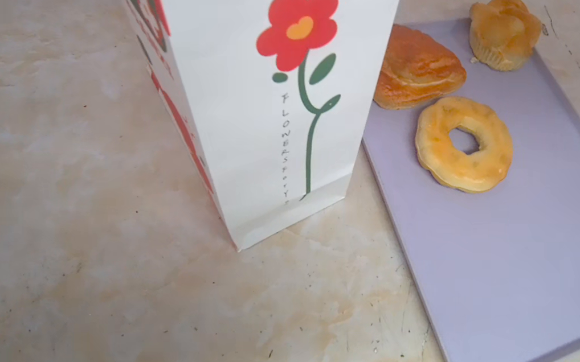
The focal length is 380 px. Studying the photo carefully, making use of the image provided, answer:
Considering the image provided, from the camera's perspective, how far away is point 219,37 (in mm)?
160

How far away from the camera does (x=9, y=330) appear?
315 mm

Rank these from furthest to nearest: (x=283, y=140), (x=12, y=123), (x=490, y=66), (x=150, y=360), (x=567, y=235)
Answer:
(x=490, y=66), (x=12, y=123), (x=567, y=235), (x=150, y=360), (x=283, y=140)

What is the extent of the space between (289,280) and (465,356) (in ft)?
0.518

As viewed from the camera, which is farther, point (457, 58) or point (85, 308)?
point (457, 58)

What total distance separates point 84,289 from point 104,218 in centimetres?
5.5

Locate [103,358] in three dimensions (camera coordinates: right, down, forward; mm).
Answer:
(-128, 119, 304)

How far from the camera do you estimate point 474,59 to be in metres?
0.443

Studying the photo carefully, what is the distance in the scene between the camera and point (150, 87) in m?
0.419

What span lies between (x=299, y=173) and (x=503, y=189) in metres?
0.228

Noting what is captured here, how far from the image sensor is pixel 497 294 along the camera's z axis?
1.027 feet

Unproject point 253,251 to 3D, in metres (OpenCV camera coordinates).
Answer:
(-0.028, 0.057, 0.340)

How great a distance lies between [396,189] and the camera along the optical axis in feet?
1.195

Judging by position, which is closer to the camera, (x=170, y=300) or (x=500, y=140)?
(x=170, y=300)

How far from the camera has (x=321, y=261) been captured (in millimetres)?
334

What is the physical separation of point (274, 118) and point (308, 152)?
52 millimetres

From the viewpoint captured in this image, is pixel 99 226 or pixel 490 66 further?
pixel 490 66

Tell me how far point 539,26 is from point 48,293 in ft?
1.764

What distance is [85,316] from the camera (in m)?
0.318

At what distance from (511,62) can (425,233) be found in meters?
0.242

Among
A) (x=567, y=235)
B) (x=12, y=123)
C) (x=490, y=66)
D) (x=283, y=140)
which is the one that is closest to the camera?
(x=283, y=140)

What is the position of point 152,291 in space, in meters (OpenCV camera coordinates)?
(-0.102, 0.081, 0.326)

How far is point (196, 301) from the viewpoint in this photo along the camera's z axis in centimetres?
32.1
